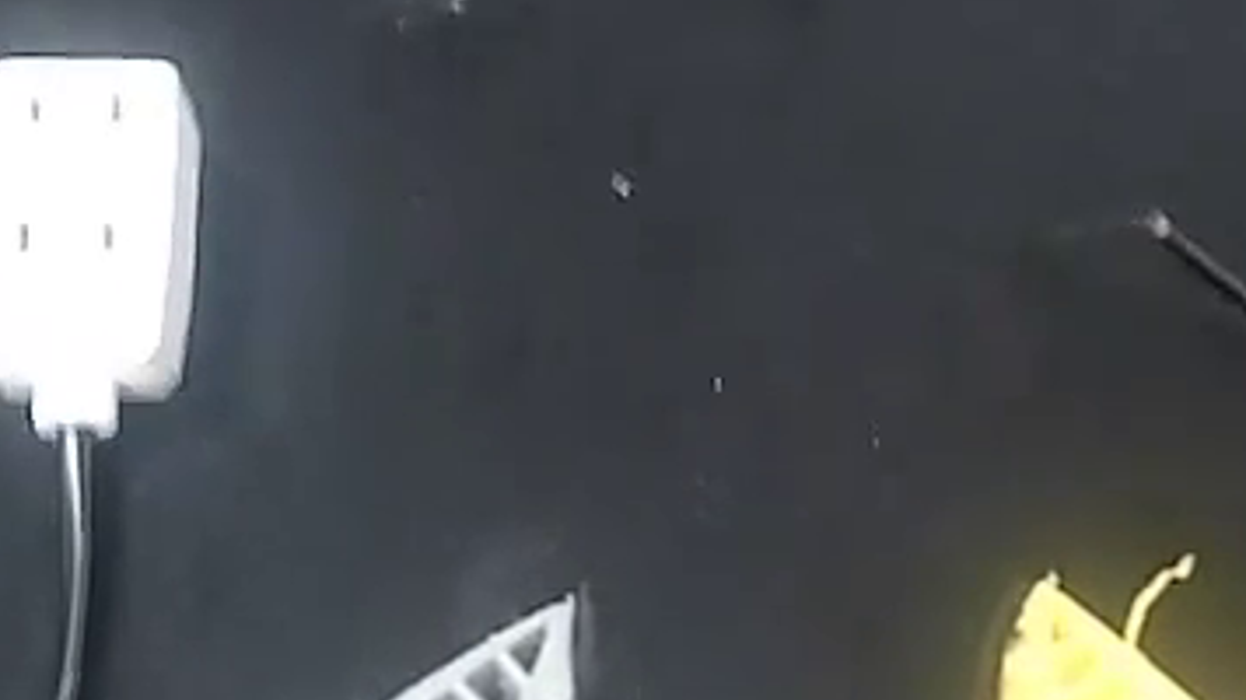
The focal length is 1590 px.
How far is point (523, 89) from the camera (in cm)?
29.7
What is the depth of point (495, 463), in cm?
26.1
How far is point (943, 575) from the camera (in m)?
0.259
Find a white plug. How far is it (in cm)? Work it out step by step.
Position in the image: (82, 141)
Edge pixels: (71, 430), (86, 62)
Size in the image = √((86 - 71)² + (430 - 62)²) = 368 px
Real size ≈ 6.2 cm
Depth = focal length · real size / size in the image = 1590 · 6.2 / 368 = 26.8 cm
